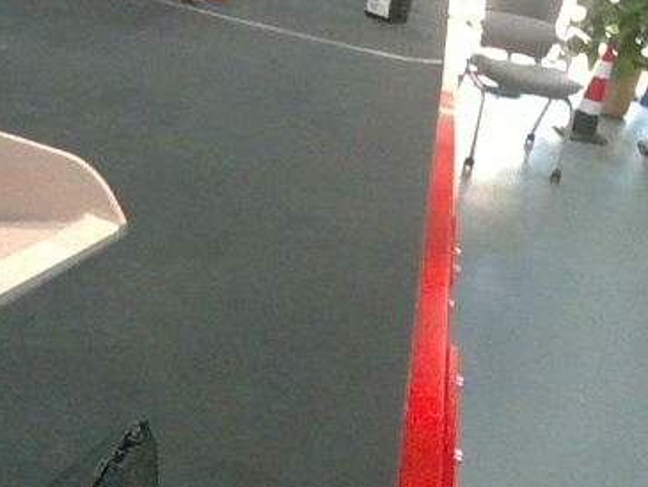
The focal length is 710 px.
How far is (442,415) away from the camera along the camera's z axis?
51.2 cm

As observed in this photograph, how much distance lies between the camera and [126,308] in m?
0.566

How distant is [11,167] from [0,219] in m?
0.024

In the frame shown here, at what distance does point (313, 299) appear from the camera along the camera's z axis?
631mm

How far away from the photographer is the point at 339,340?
580mm

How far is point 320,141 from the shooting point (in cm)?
97.8

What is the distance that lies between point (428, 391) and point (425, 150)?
0.543 metres

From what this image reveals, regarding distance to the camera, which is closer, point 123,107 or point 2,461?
point 2,461

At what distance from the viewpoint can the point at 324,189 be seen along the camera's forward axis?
2.770 ft

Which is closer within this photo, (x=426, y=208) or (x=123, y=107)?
(x=426, y=208)

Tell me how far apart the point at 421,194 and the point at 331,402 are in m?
0.428

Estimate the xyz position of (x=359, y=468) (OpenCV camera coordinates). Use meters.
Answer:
(0.023, 0.147, 0.456)

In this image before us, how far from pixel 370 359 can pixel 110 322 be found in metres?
0.201

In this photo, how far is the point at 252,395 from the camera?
0.503m

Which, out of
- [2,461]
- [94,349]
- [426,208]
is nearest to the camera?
[2,461]

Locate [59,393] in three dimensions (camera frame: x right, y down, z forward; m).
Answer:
(-0.171, 0.098, 0.471)

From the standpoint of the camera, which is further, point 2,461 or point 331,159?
point 331,159

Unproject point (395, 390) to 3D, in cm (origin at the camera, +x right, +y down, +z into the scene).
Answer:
(5.4, 11.2, 53.3)

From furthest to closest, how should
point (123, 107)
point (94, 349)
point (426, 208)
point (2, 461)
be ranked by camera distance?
point (123, 107)
point (426, 208)
point (94, 349)
point (2, 461)

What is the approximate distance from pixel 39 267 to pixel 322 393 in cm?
27.5

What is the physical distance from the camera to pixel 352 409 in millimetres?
506

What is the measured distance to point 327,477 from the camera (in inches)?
17.52
